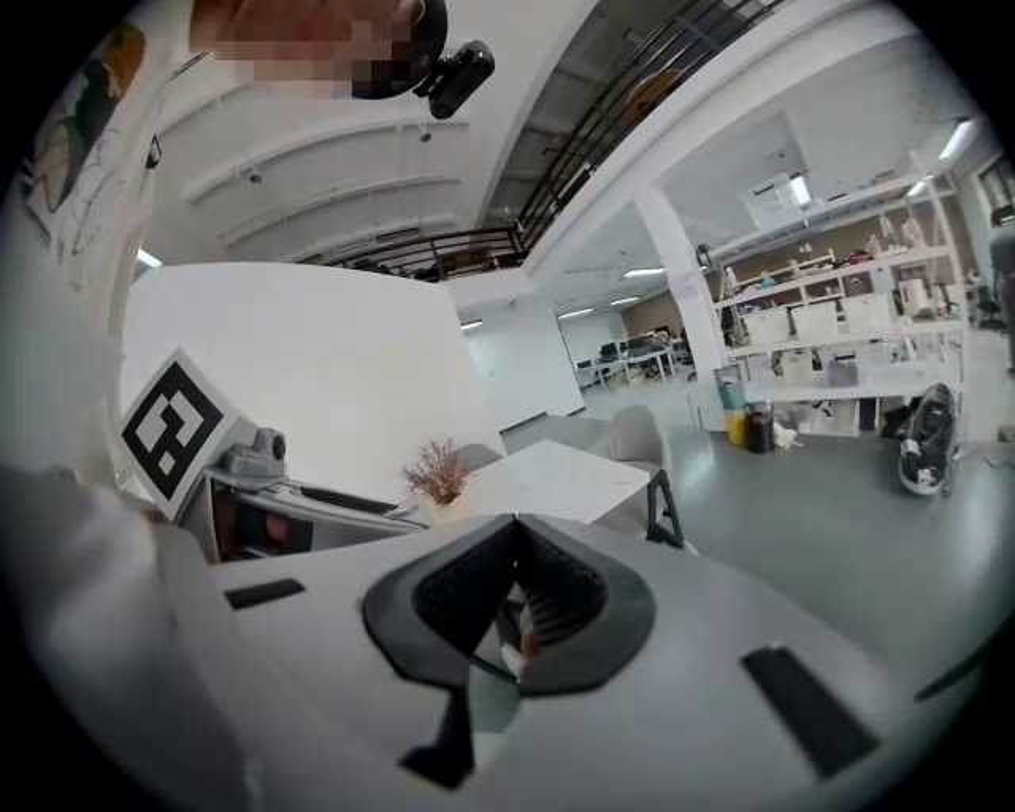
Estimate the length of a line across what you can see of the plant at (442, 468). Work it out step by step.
Real size ≈ 17.9 cm
Endpoints: (417, 494), (458, 453)
Apparent size = √((458 − 417)² + (494 − 453)²) = 58 px
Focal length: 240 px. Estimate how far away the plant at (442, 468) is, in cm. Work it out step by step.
Depth = focal length × real size ÷ apparent size = 240 × 17.9 ÷ 58 = 74.1 cm
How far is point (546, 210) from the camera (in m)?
3.164
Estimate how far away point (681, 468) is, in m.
1.619
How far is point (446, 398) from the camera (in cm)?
180.9
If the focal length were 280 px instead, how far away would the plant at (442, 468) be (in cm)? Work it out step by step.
Depth = focal length × real size ÷ apparent size = 280 × 17.9 ÷ 58 = 86.4 cm
